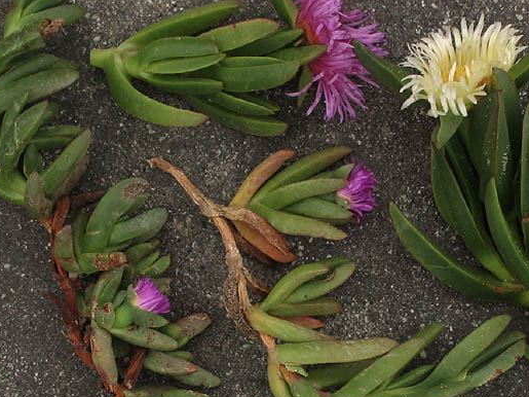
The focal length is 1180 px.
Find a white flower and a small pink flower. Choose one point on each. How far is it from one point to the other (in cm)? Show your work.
White flower: pixel (458, 65), depth ≈ 65.1 cm
Small pink flower: pixel (336, 39), depth ≈ 67.7 cm
Gap across the image ≈ 6.9 cm
Depth gap = 67.7 - 65.1 = 2.6 cm
Total distance = √(gap across the image² + depth gap²) = √(6.9² + 2.6²) = 7.4 cm
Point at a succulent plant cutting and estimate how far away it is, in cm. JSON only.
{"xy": [93, 241], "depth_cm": 67.6}
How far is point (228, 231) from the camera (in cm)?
69.5
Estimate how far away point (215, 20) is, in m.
0.683
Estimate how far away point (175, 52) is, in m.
0.670
